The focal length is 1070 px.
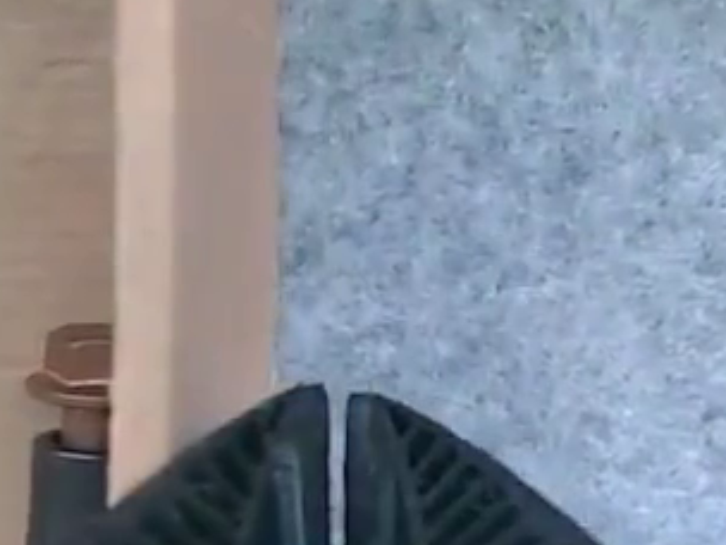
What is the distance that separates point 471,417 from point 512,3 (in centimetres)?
6.4

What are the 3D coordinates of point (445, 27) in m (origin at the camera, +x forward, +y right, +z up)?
(0.163, 0.013, 0.038)

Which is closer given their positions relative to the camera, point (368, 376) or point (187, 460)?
point (187, 460)

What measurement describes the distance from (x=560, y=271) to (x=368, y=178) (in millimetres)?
33

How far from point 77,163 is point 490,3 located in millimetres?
71

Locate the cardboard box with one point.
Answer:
[192,13]

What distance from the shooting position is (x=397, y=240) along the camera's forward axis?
0.550 feet

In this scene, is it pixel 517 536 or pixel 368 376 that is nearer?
pixel 517 536

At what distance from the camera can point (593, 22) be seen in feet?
0.53

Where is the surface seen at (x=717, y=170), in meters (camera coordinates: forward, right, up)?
(0.161, 0.054, 0.016)

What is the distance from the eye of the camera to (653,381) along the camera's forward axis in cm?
16.5

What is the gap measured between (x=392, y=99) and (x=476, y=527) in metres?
0.08

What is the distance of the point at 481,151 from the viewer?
0.16 meters

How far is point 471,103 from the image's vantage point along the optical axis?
164 millimetres

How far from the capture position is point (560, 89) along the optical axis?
162 mm

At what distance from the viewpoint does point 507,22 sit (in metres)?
0.16

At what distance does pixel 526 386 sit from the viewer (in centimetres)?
16.7
